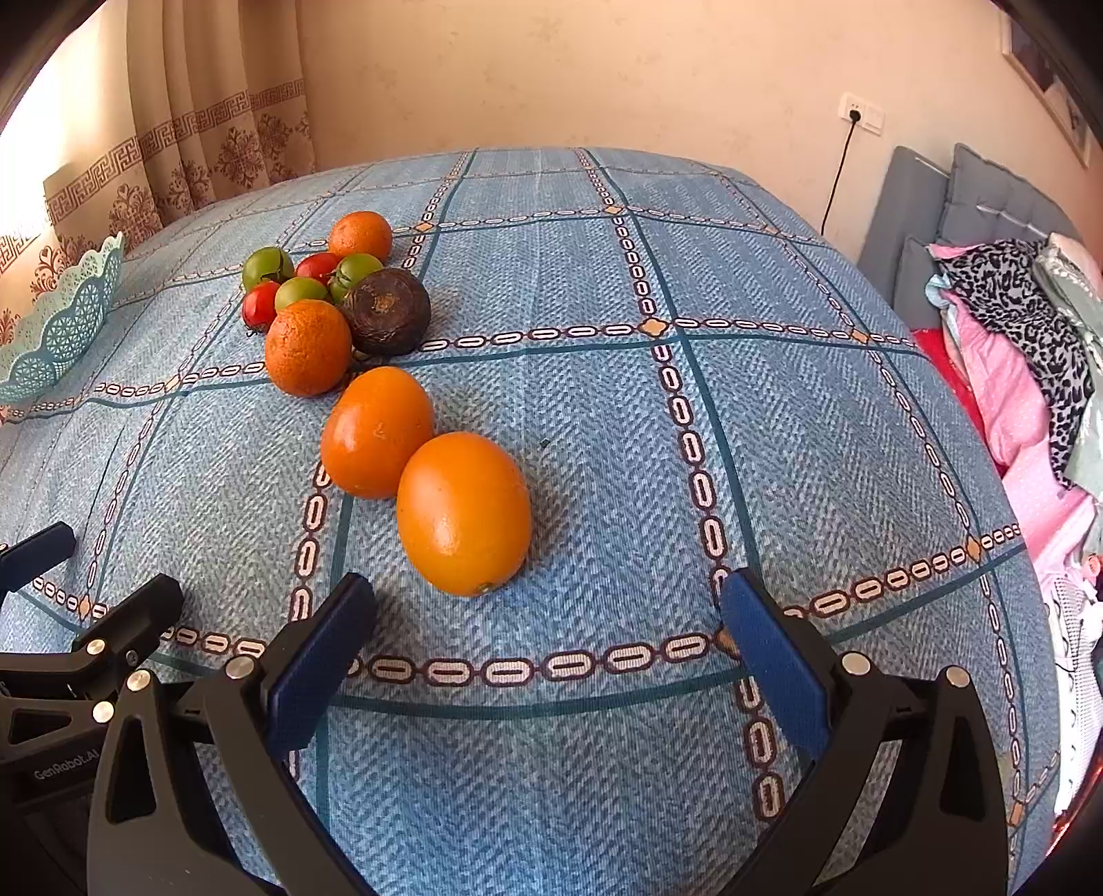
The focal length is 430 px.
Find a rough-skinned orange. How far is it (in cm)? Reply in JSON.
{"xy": [308, 343], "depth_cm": 13.6}
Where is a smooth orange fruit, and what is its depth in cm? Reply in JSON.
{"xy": [465, 511], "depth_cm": 9.6}
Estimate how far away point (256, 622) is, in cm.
10.1
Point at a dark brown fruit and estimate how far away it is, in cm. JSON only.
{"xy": [385, 309], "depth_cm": 16.0}
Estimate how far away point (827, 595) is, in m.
0.10
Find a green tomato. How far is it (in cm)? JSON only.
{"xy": [269, 262], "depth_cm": 18.3}
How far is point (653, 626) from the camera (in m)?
0.10
